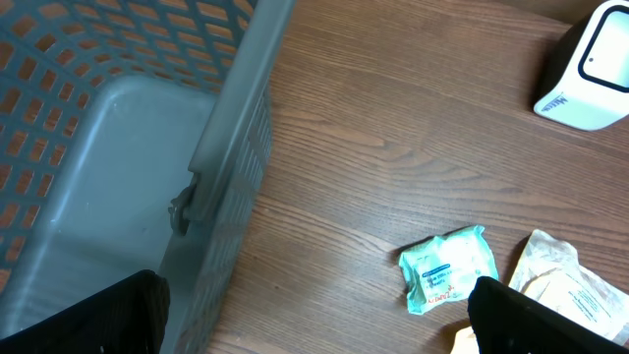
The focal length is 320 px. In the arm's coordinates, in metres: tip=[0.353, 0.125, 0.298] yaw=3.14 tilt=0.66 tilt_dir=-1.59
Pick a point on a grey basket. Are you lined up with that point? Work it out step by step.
Grey basket: at (130, 129)
Spot straight below the gripper: (311, 254)
Error right in the picture ~ -0.228 m
Error up in the picture ~ 0.151 m
Picture right, in the arm's axes = (cos(yaw), sin(yaw)) = (cos(3.14), sin(3.14)) = (-1.000, 0.002)
Picture up, in the arm's axes = (-sin(yaw), cos(yaw)) = (-0.002, -1.000)
Move = error right * picture right + error up * picture up = -0.228 * (-1.000, 0.002) + 0.151 * (-0.002, -1.000) = (0.228, -0.151) m
Goal = tip + move = (0.353, 0.125) + (0.228, -0.151) = (0.581, -0.026) m
Distance to move = sqrt(0.228**2 + (-0.151)**2) = 0.273 m
Lined up (within 0.02 m)? 0.273 >= 0.02, so no
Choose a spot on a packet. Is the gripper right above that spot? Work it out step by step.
Packet: at (444, 264)
Spot straight below the gripper: (311, 254)
Error right in the picture ~ 0.153 m
Error up in the picture ~ -0.010 m
Picture right, in the arm's axes = (cos(yaw), sin(yaw)) = (cos(3.14), sin(3.14)) = (-1.000, 0.002)
Picture up, in the arm's axes = (-sin(yaw), cos(yaw)) = (-0.002, -1.000)
Move = error right * picture right + error up * picture up = 0.153 * (-1.000, 0.002) + (-0.010) * (-0.002, -1.000) = (-0.153, 0.010) m
Goal = tip + move = (0.353, 0.125) + (-0.153, 0.010) = (0.200, 0.135) m
Distance to move = sqrt((-0.153)**2 + 0.010**2) = 0.153 m
Lined up (within 0.02 m)? 0.153 >= 0.02, so no
